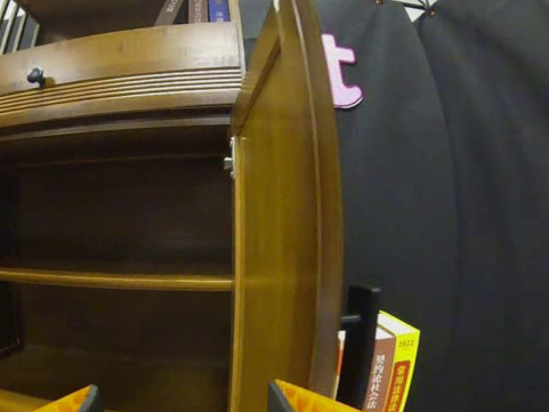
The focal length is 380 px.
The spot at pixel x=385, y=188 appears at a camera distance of 101.3 centimetres.
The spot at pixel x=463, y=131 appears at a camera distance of 100.8 centimetres.
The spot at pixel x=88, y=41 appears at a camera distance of 43.9 centimetres.
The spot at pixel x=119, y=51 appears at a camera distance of 44.0 centimetres.
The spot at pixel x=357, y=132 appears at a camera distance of 102.5 centimetres.
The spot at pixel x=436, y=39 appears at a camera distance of 107.4 centimetres.
